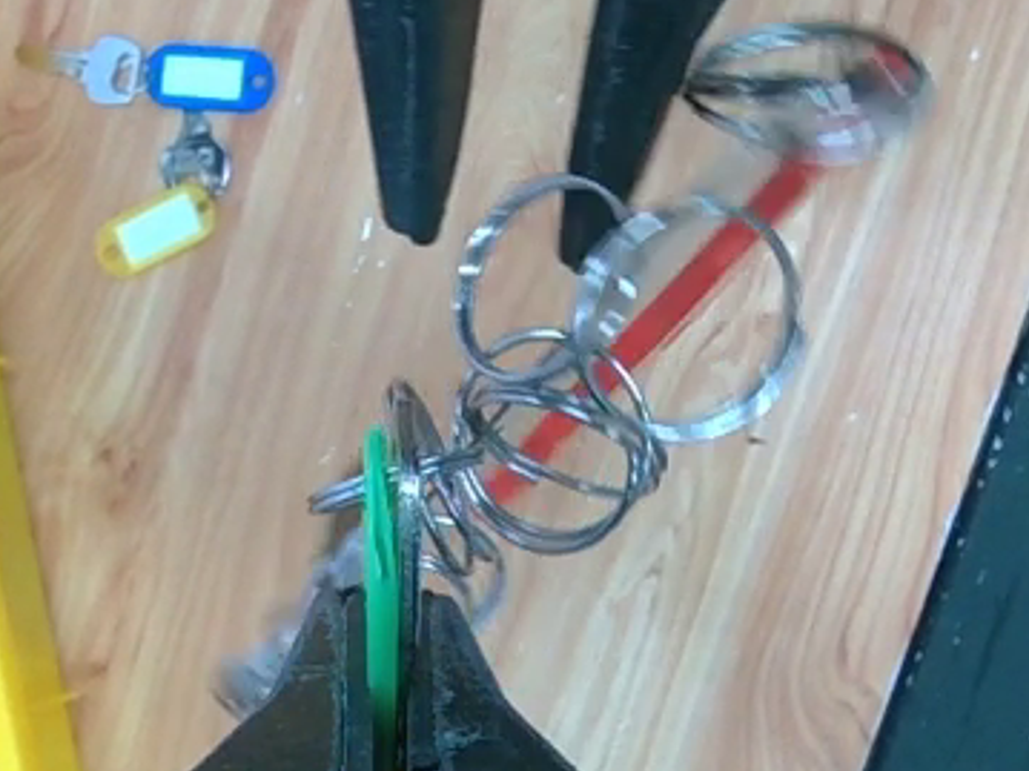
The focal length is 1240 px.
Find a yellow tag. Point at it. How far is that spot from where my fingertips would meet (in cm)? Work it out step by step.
Where the fingertips would meet: at (392, 616), depth ≈ 14.9 cm
Yellow tag: at (164, 227), depth ≈ 44.5 cm
Ahead = object depth - fingertip depth = 44.5 - 14.9 = 29.6 cm
Right of the fingertips ≈ -8.4 cm
Down from the fingertips ≈ -10.5 cm
Total distance = √(ahead² + right² + down²) = √(29.6² + (-8.4)² + (-10.5)²) = 32.5 cm
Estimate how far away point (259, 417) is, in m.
0.440
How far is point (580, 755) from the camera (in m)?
0.408
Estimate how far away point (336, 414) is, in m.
0.432
